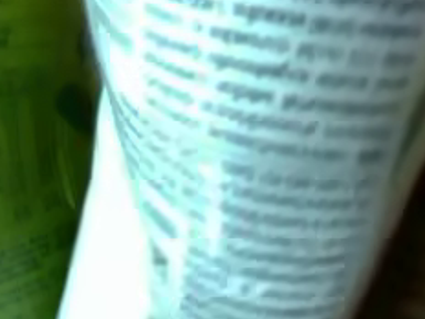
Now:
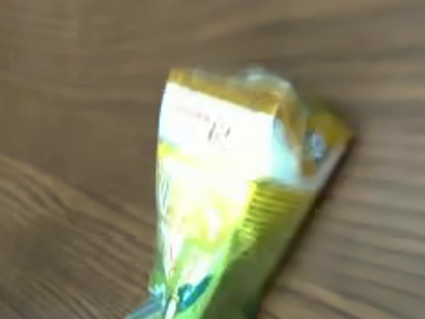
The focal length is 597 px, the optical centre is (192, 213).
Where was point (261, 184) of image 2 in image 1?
out of view
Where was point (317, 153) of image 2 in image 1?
out of view
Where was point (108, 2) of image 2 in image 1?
out of view
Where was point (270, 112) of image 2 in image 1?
out of view
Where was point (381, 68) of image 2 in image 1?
out of view
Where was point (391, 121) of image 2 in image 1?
out of view
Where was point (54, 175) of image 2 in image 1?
out of view
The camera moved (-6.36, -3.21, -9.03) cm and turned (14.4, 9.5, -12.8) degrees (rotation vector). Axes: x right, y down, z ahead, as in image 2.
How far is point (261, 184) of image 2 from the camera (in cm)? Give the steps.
Same point in image 1: out of view, so can't triangulate
Depth: about 17.8 cm
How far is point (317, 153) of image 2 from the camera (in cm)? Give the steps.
Same point in image 1: out of view, so can't triangulate
Depth: about 19.0 cm
